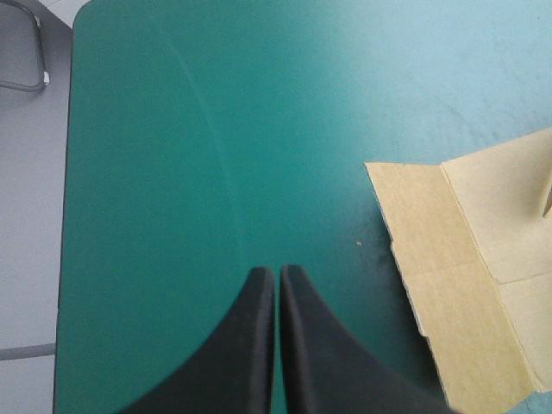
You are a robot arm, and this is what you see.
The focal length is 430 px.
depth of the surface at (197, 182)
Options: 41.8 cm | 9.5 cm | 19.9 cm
41.8 cm
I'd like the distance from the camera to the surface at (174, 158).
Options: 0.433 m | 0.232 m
0.433 m
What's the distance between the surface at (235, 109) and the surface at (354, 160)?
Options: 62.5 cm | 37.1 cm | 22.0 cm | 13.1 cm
13.1 cm
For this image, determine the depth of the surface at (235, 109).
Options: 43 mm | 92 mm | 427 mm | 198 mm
427 mm
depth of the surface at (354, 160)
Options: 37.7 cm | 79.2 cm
37.7 cm
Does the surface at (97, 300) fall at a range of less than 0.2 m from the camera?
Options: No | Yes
No
